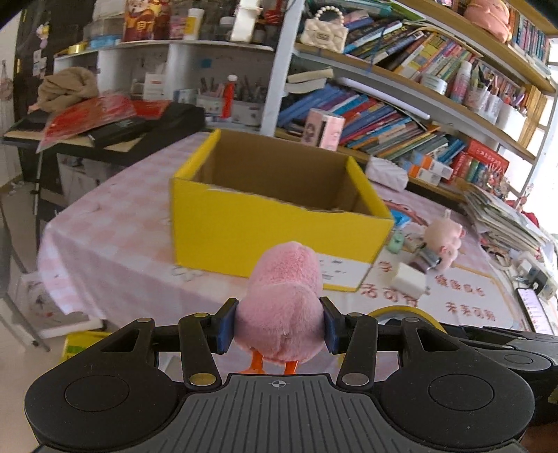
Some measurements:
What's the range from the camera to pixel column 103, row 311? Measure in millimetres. 378 mm.
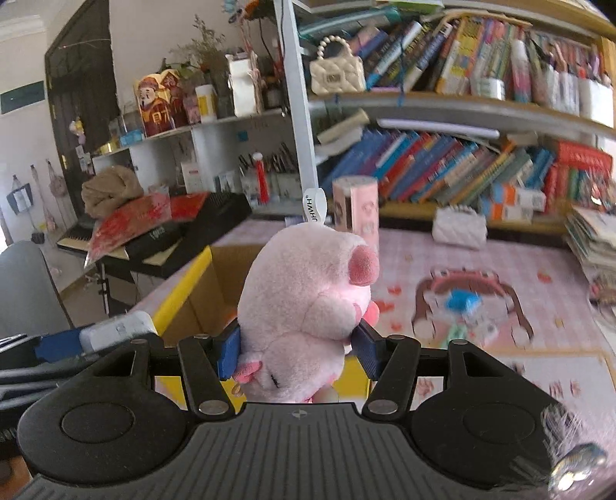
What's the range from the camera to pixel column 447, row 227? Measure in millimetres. 556 mm.
